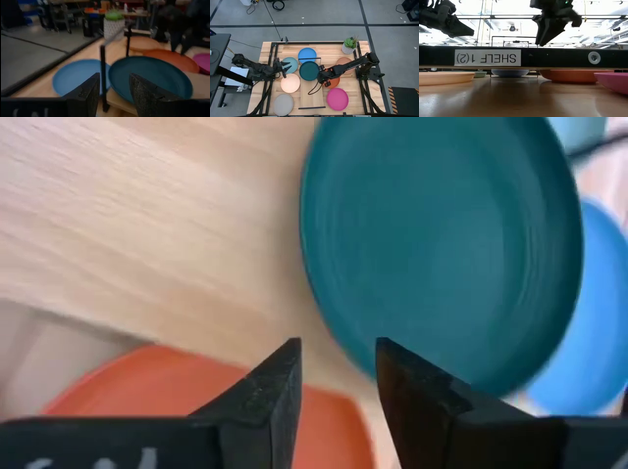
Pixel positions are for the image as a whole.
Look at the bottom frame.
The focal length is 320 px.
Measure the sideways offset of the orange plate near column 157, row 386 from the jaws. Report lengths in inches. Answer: From here, 3.8 inches to the left.
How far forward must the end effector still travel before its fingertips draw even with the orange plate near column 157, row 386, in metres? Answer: About 0.050 metres.
